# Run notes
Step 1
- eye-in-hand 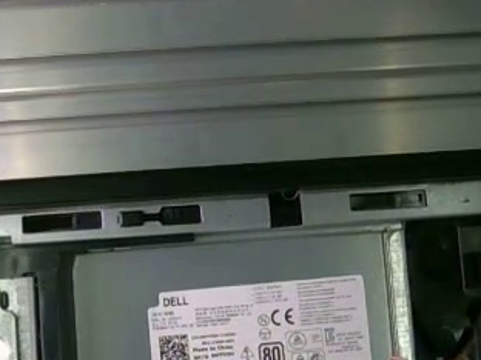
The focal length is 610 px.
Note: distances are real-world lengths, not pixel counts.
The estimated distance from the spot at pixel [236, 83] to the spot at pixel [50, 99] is 0.12 metres.
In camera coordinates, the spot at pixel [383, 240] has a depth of 0.22 metres.
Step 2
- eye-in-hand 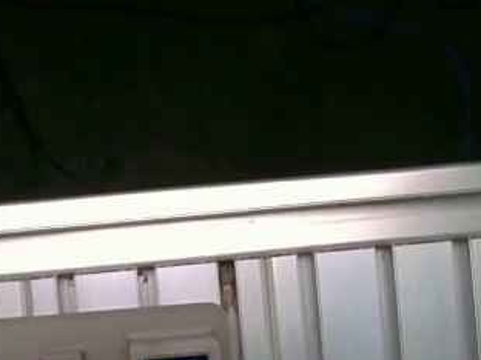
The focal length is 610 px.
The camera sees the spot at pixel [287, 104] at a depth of 1.17 metres.
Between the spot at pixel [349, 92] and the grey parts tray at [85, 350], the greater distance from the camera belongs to the spot at pixel [349, 92].
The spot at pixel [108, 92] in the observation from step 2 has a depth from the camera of 1.13 metres.
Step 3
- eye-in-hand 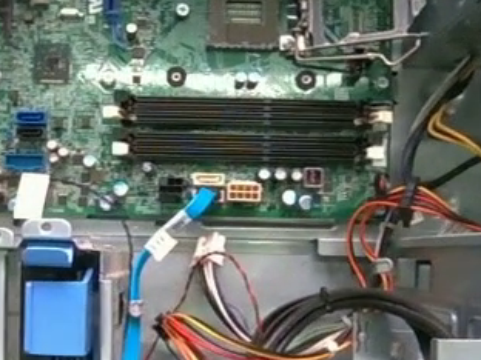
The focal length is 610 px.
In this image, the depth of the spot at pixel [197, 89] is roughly 0.37 metres.
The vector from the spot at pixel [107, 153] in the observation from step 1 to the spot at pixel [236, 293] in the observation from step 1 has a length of 0.19 metres.
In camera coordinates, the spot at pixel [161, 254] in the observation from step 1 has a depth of 0.21 metres.
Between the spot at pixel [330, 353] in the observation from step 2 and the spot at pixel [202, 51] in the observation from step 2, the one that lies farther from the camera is the spot at pixel [202, 51] in the observation from step 2.
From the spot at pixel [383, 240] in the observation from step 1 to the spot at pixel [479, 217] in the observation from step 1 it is 0.03 metres.
